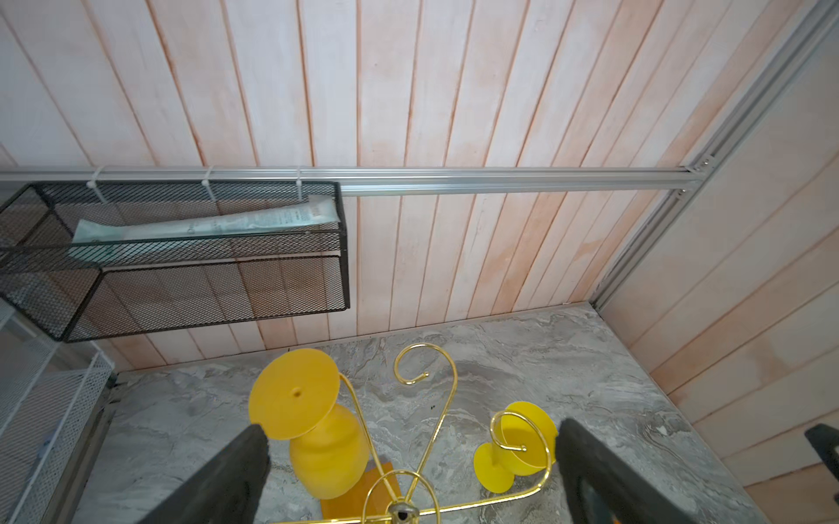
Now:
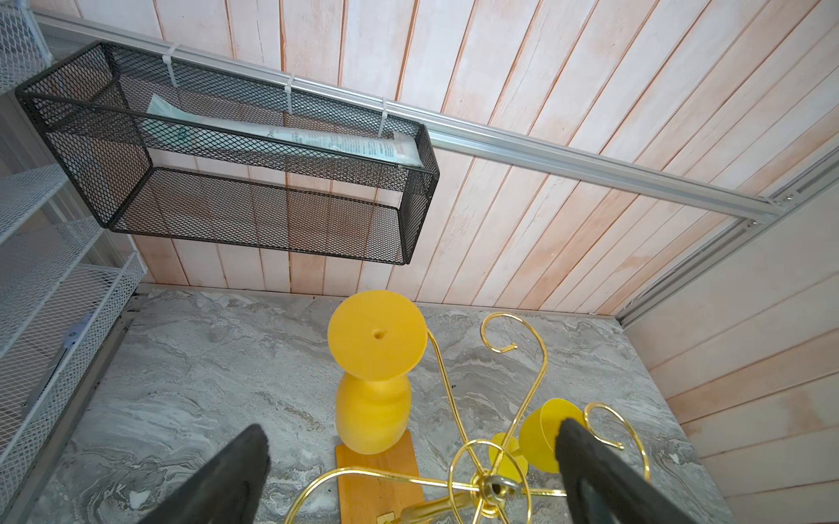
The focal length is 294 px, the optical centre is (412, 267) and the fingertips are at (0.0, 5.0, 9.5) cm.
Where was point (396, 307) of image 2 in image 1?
[311, 363]
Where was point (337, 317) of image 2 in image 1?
[258, 384]
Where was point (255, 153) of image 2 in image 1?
[182, 249]
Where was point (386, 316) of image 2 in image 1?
[301, 374]
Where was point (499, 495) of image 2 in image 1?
[408, 522]
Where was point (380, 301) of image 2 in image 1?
[297, 360]
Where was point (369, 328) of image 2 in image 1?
[288, 388]
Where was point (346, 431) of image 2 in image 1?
[305, 482]
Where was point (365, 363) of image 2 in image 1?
[282, 424]
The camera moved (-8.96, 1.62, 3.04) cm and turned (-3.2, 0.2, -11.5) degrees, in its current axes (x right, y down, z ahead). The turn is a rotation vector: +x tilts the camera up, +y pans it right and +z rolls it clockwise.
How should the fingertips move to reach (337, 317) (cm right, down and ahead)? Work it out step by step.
Same point in image 1: (258, 384)
Lens distortion: small
Corrected for the turn = (258, 384) rotated by (3.2, -0.2, 11.5) degrees = (241, 333)
Disparity in x = 241 - 337 = -96 px
Pixels from centre = 241 - 412 = -171 px
Depth = (focal length · move right - pixels from centre · move ahead) / disparity = (294 · (-8.96) - (-171) · 3.04) / (-96) = (-2634.24 - (-519.84)) / (-96) = -2114.4 / (-96) = 22.0 cm
Right of the camera ≈ -5.6 cm
Down from the camera ≈ 3.5 cm
Offset = (right, down, depth) - fingertips = (-5.6, 3.5, 22.0) - (0.0, 5.0, 9.5) = (-5.6, -1.5, 12.5) cm
Between the fingers? no
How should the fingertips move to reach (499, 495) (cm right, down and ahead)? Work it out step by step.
Same point in image 1: (408, 522)
Lens distortion: small
Corrected for the turn = (408, 522) rotated by (3.2, -0.2, 11.5) degrees = (360, 489)
Disparity in x = 360 - 499 = -139 px
Pixels from centre = 360 - 412 = -52 px
Depth = (focal length · move right - pixels from centre · move ahead) / disparity = (294 · (-8.96) - (-52) · 3.04) / (-139) = (-2634.24 - (-158.08)) / (-139) = -2476.16 / (-139) = 17.8 cm
Right of the camera ≈ 5.3 cm
Down from the camera ≈ 12.9 cm
Offset = (right, down, depth) - fingertips = (5.3, 12.9, 17.8) - (0.0, 5.0, 9.5) = (5.3, 7.9, 8.3) cm
Between the fingers? no
